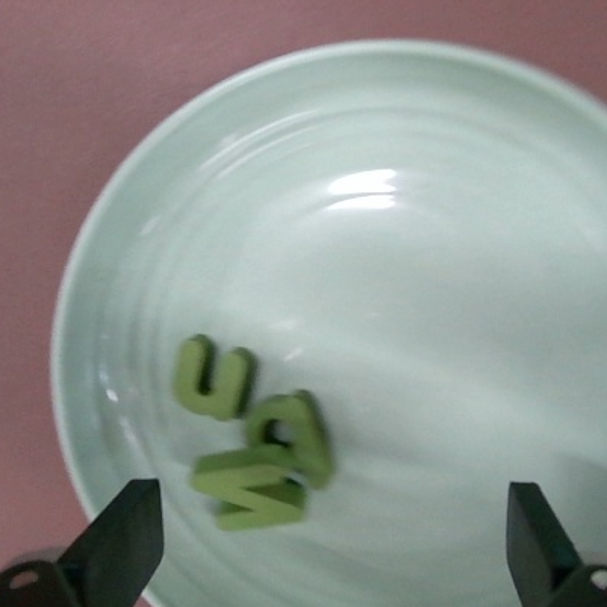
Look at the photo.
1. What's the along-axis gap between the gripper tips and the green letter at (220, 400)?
approximately 0.026 m
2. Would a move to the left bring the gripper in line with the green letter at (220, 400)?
yes
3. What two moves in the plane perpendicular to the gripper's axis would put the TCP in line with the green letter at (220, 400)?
left: 0.038 m, up: 0.025 m
